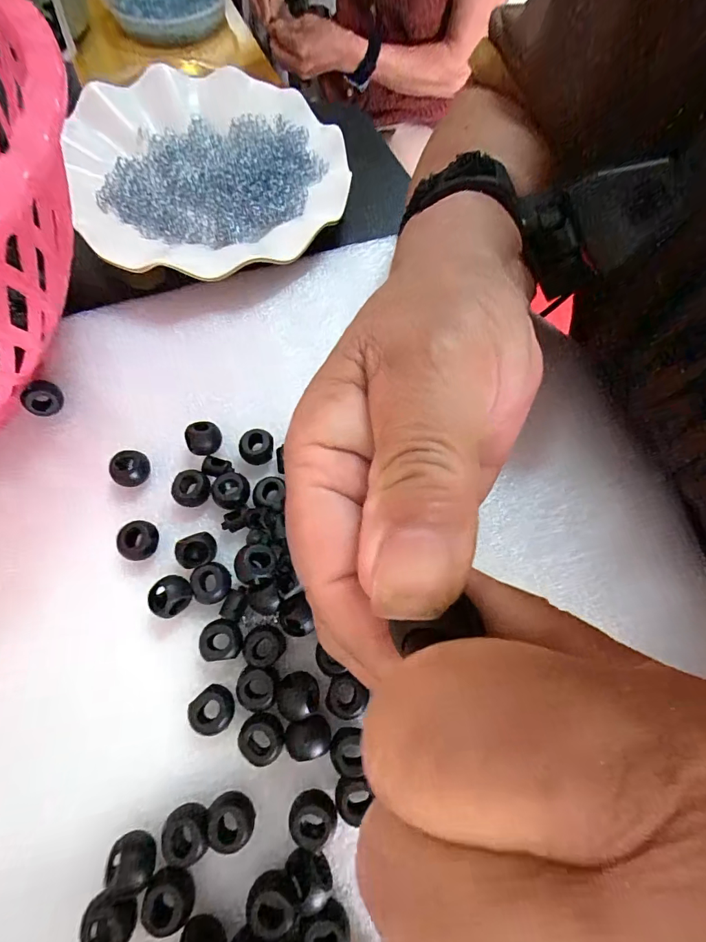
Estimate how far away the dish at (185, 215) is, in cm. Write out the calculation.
Opposite edges: (65, 173), (351, 173)
True span ≈ 18.6 cm
Span in the image = 351 - 65 = 286 px
Focal length ≈ 420 px
Depth = focal length · true span / span in the image = 420 · 18.6 / 286 = 27.3 cm
